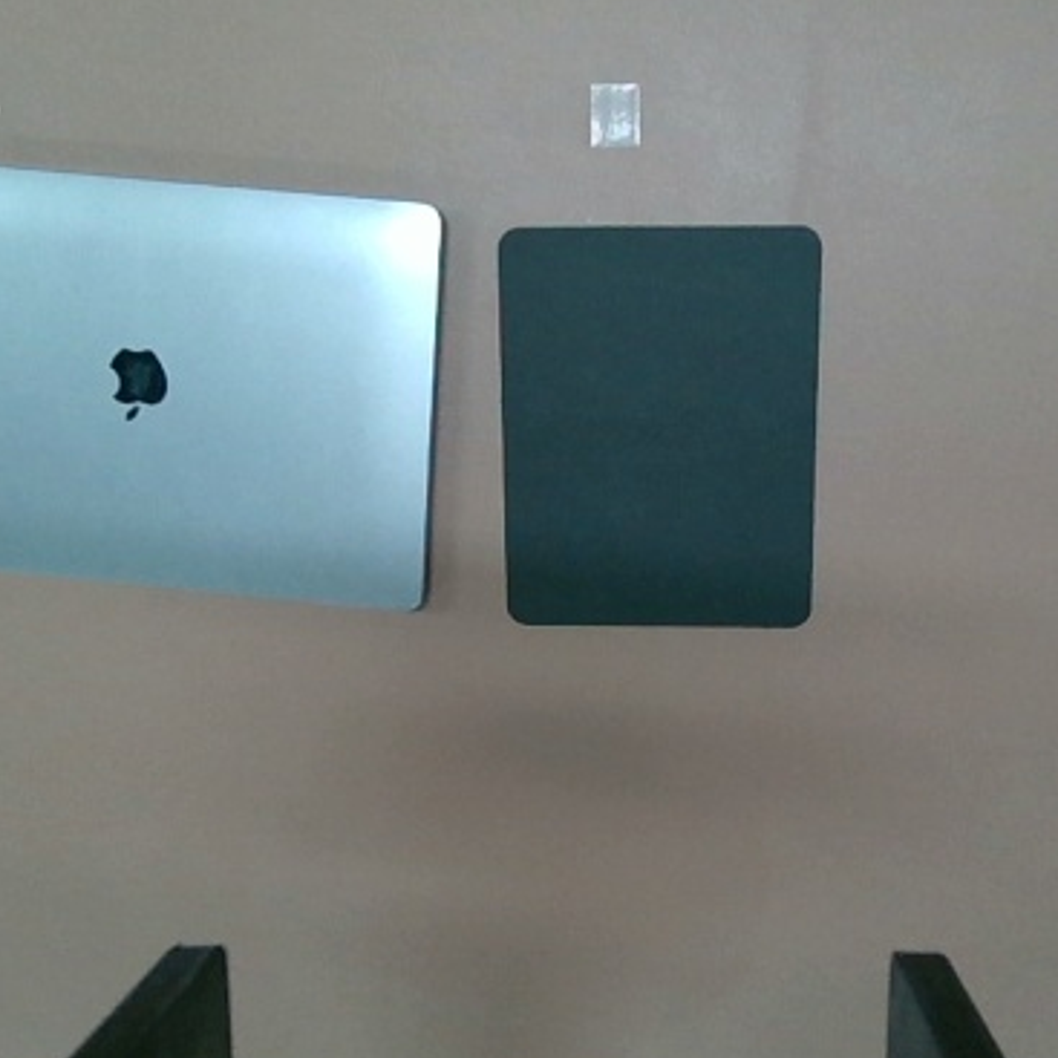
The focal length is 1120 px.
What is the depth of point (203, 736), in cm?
63.0
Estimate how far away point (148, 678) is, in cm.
62.4
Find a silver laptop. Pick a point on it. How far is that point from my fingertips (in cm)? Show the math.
Where the fingertips would meet: pixel (561, 976), depth ~ 16.4 cm
Silver laptop: pixel (139, 381), depth ~ 57.9 cm
Forward = object depth - fingertip depth = 57.9 - 16.4 = 41.5 cm
Right of the fingertips ~ -24.5 cm
Down from the fingertips ~ -15.2 cm
Distance = sqrt(forward**2 + right**2 + down**2) = sqrt(41.5**2 + (-24.5)**2 + (-15.2)**2) = 50.5 cm
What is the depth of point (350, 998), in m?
0.66
